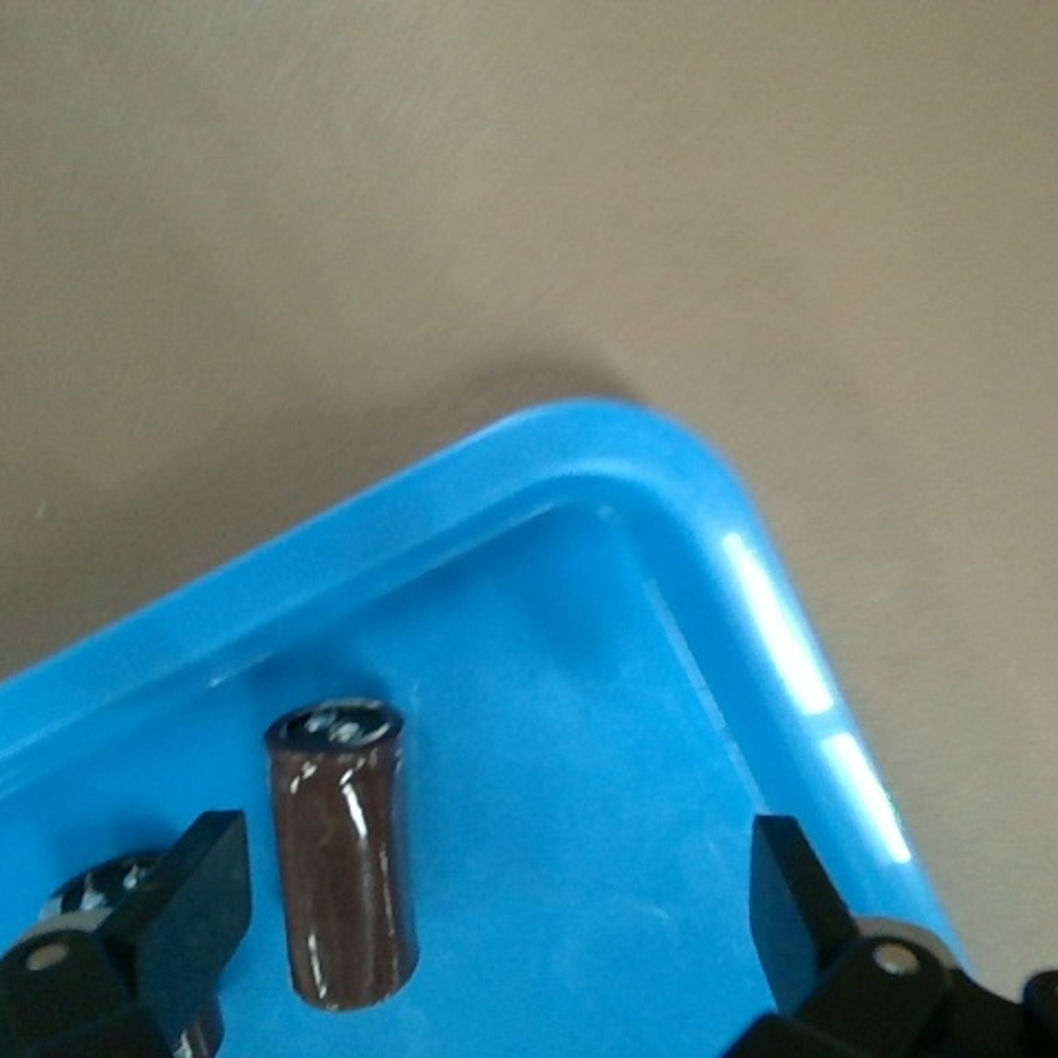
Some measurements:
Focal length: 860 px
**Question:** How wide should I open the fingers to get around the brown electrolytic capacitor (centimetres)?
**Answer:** 2.5

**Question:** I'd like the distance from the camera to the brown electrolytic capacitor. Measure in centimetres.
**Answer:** 16.7

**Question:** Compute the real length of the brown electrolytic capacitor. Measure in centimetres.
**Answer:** 6.3

